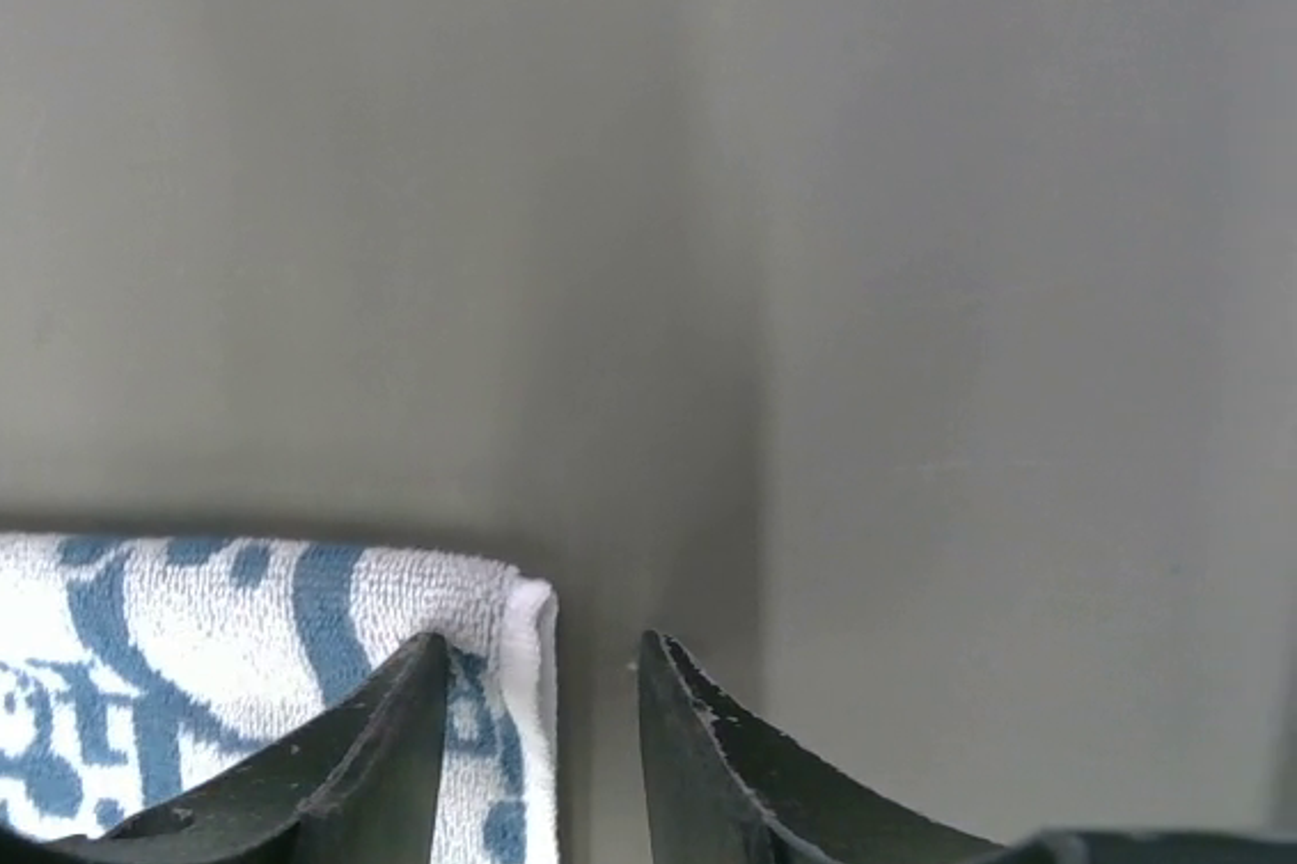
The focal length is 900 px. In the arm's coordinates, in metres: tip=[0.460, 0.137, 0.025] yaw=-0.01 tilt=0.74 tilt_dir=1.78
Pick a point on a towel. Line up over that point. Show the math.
Towel: at (46, 684)
Where the gripper would land: (541, 652)
Offset right in the image ≈ -0.087 m
Offset up in the image ≈ -0.008 m
Image right, in the arm's axes = (cos(yaw), sin(yaw)) = (cos(-0.01), sin(-0.01)) = (1.000, -0.010)
Image up, in the arm's axes = (-sin(yaw), cos(yaw)) = (0.010, 1.000)
Move = offset right · image right + offset up · image up = -0.087 · (1.000, -0.010) + (-0.008) · (0.010, 1.000) = (-0.087, -0.007) m
Goal = tip + move = (0.460, 0.137) + (-0.087, -0.007) = (0.373, 0.130) m
Length of the move = √((-0.087)² + (-0.007)²) = 0.087 m
Lined up before the move (within 0.02 m)? 0.087 ≥ 0.02, so no
